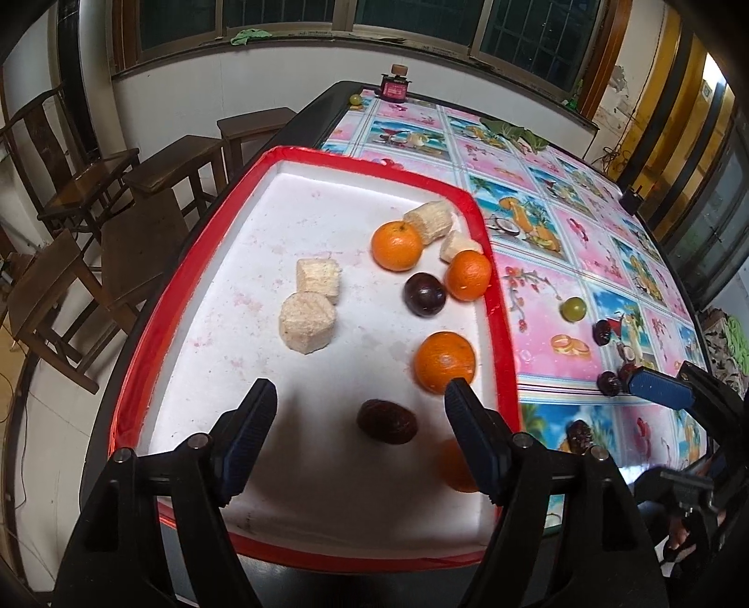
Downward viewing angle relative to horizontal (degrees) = 54
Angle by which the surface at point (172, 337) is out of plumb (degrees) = 11
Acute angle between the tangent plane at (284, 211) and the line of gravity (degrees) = 89
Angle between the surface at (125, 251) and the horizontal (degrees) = 1
